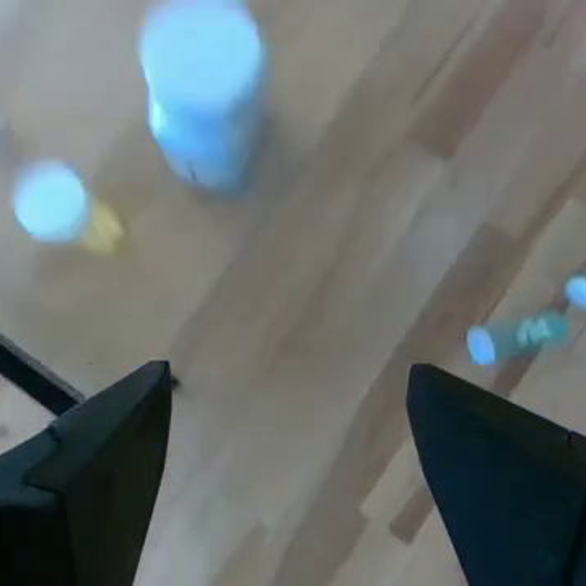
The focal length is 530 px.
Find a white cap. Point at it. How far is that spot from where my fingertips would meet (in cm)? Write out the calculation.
Where the fingertips would meet: at (301, 389), depth ≈ 11.0 cm
White cap: at (51, 205), depth ≈ 18.8 cm
Forward = object depth − fingertip depth = 18.8 − 11.0 = 7.8 cm
Right of the fingertips ≈ -8.2 cm
Down from the fingertips ≈ -5.2 cm
Distance = √(forward² + right² + down²) = √(7.8² + (-8.2)² + (-5.2)²) = 12.5 cm
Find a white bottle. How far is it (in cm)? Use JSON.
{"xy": [204, 54], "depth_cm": 16.6}
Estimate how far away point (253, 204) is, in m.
0.395
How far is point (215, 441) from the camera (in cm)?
38.7
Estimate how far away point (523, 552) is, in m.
0.070
